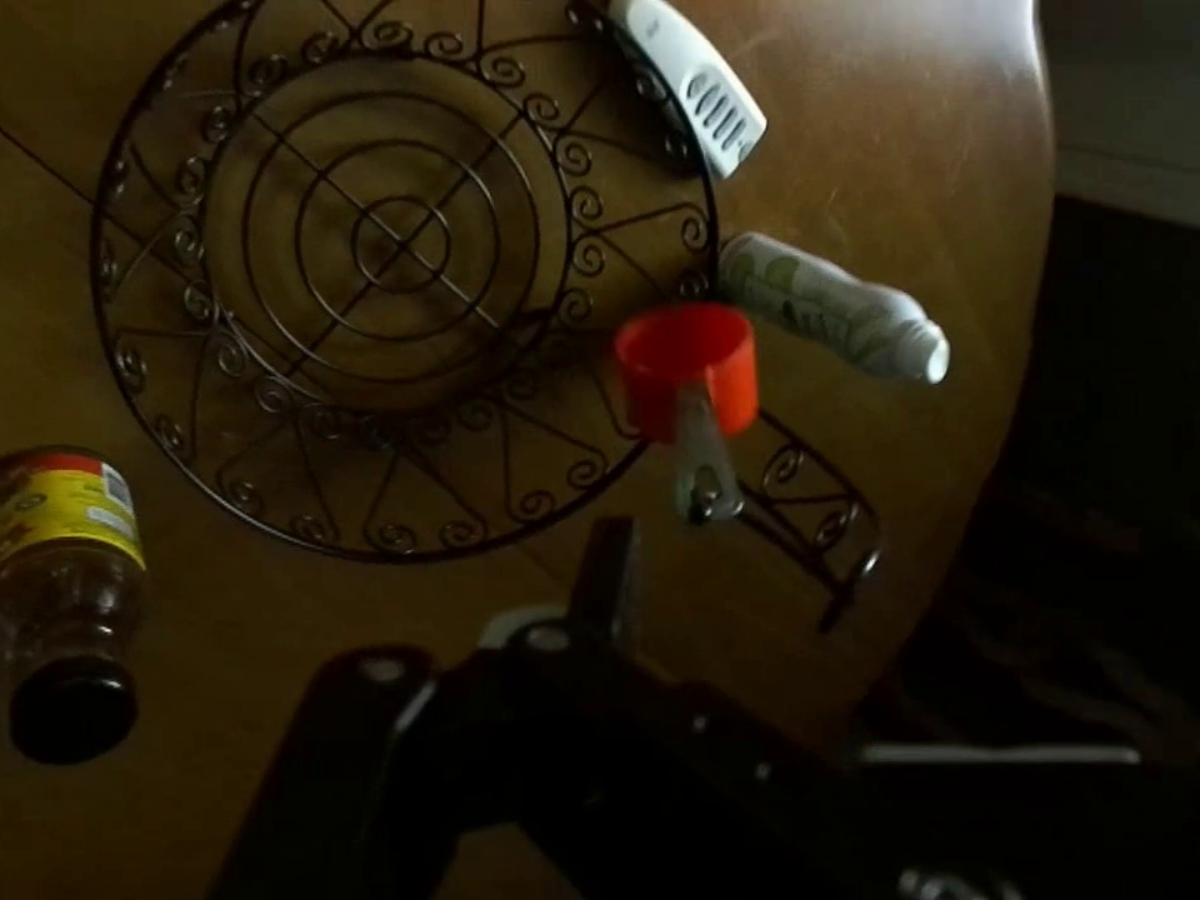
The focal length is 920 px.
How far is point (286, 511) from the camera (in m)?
0.549
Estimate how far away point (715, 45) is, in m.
0.592
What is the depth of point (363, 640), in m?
0.641
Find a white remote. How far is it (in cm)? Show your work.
Position in the image: (728, 120)
Opposite edges: (670, 89), (721, 55)
Size in pixels = √((721 − 670)² + (89 − 55)²) = 61 px
Physical size ≈ 3.9 cm
Distance from the camera = focal length × physical size / size in pixels = 920 × 3.9 / 61 = 58.8 cm
